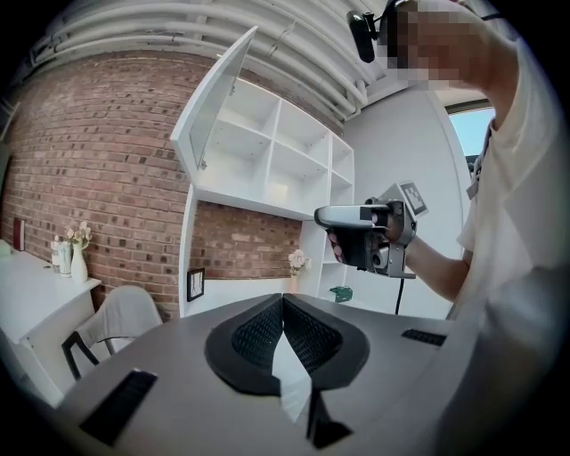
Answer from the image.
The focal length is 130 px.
How far away from the viewer does the spot at (245, 259) sit (cm)? about 84.1cm
Along the camera's optical axis, how much farther is the spot at (288, 280) than the white wall cabinet near (285, 151) (cm)? about 26.3cm
distance camera the spot at (316, 226)
[cm] about 84.7cm
From the camera, how far is the spot at (379, 140) (cm)? about 105.2cm
